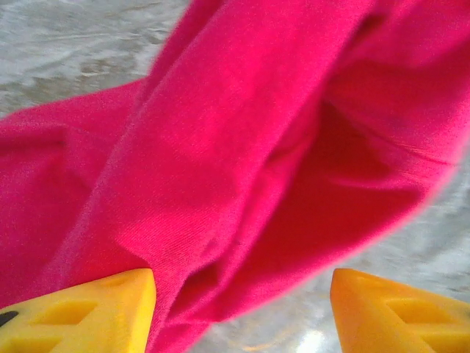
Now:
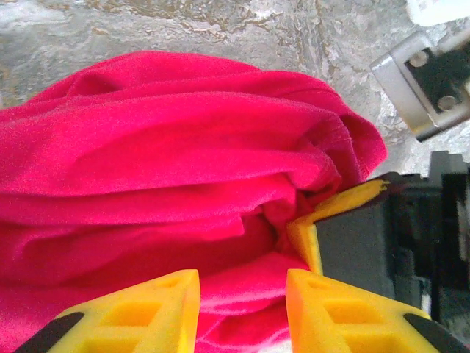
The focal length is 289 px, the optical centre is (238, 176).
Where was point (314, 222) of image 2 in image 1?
moved
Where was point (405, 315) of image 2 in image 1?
on the gripper
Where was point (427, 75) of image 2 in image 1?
moved
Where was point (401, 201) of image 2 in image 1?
moved
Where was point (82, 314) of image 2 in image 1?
on the gripper
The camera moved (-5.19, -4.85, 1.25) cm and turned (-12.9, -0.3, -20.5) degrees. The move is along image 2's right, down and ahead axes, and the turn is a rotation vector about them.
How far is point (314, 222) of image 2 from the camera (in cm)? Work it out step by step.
Match in image 1: it moved, so can't triangulate
Depth by eye: about 14.8 cm
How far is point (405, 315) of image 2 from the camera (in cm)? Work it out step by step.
Match in image 1: it moves with the camera, so can't triangulate
Depth by eye: about 6.2 cm
